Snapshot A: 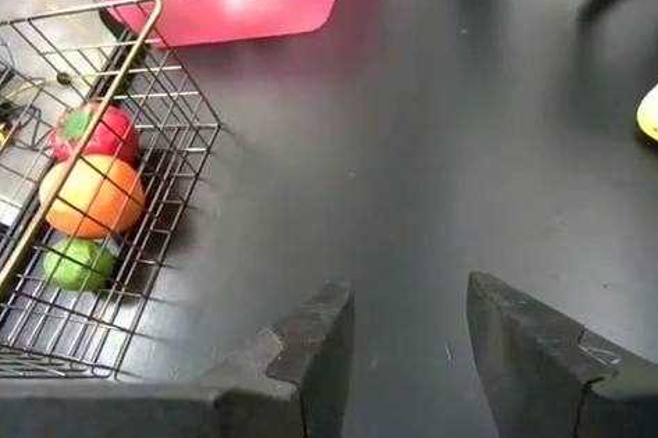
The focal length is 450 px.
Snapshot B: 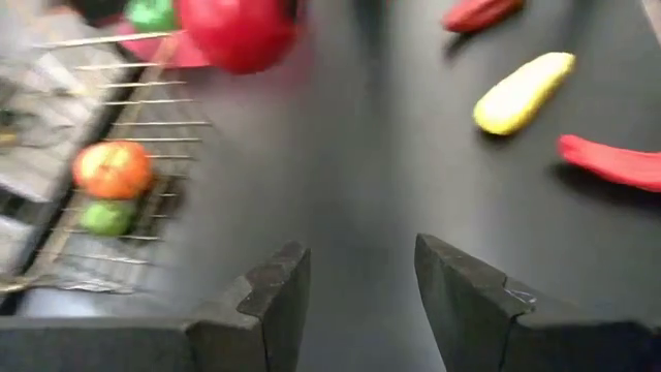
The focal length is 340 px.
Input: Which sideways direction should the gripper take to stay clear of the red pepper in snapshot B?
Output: Left.
